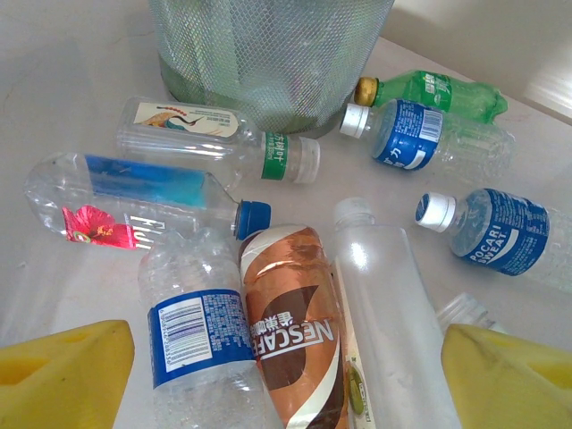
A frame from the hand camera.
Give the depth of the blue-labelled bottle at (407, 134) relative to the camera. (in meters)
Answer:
~0.319 metres
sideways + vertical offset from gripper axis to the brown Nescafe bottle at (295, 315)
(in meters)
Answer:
0.004 metres to the right; 0.066 metres down
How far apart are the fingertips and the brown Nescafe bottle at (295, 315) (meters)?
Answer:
~0.104 metres
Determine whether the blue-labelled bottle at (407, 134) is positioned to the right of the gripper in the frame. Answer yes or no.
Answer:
yes
